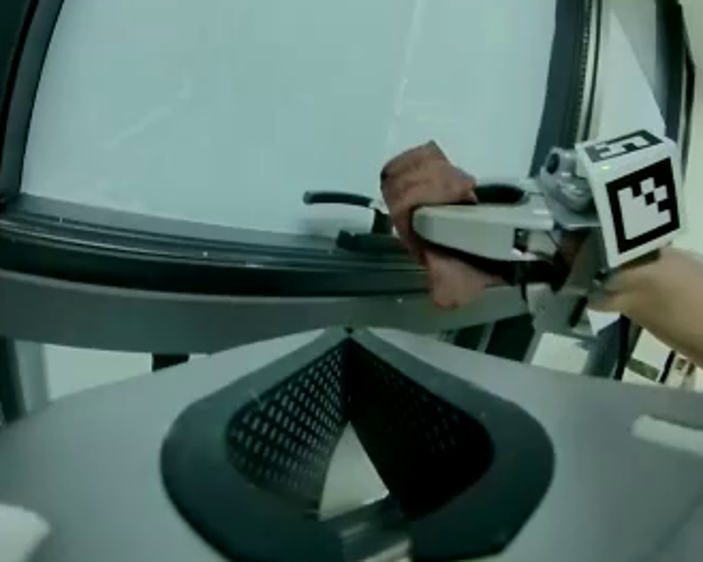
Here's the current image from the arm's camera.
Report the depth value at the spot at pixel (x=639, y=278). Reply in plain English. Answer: 204 mm from the camera.
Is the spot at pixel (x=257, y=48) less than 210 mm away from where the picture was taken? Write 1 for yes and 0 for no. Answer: 0
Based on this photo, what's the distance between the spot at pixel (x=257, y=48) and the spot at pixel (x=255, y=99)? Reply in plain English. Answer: Close to 56 mm.
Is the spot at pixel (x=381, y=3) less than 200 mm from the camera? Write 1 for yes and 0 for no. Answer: 0
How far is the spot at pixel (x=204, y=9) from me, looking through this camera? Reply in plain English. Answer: Somewhere near 223 mm.
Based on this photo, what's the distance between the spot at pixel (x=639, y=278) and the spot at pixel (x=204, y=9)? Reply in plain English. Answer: Just about 456 mm.
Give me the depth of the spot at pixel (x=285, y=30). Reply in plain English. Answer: It's about 271 mm away.
